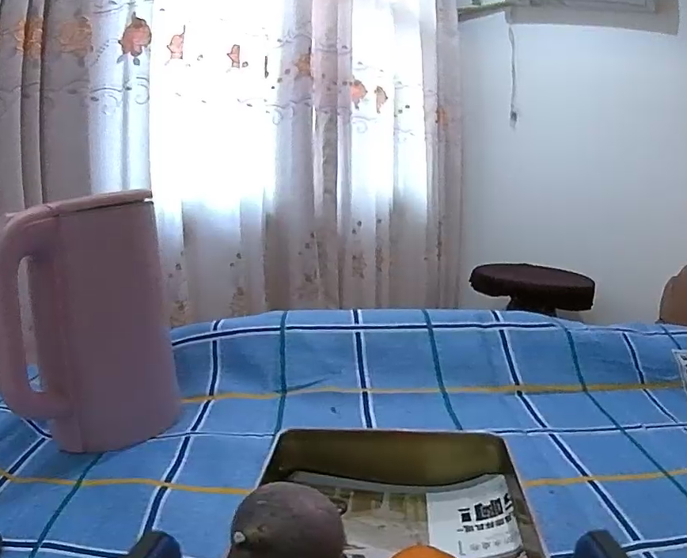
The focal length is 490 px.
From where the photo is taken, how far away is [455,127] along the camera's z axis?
8.074 feet

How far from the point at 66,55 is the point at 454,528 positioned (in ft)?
3.63

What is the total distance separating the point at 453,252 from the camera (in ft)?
8.51

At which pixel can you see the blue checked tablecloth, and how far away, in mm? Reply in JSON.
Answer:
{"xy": [586, 412], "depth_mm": 409}

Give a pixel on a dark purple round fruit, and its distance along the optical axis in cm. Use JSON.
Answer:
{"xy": [290, 526], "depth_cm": 17.3}

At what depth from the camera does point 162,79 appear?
3.534 feet

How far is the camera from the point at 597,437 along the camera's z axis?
36.2 cm

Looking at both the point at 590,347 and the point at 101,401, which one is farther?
the point at 590,347

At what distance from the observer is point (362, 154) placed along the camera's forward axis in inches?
73.93

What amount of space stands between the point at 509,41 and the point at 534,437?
2711 millimetres

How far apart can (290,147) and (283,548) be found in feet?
4.65

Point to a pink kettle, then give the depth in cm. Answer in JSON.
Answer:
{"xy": [88, 324], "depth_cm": 35.3}

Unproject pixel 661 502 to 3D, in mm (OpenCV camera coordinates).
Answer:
(230, 147, 265)

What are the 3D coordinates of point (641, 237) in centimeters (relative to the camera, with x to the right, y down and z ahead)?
(156.4, -31.0, 224.2)

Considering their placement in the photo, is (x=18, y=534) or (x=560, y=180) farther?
(x=560, y=180)

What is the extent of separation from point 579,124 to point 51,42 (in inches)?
95.78

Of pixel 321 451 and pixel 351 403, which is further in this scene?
pixel 351 403

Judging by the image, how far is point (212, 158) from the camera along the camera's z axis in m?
1.28

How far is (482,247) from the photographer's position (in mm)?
2694

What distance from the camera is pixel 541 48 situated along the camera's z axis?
237.7 centimetres
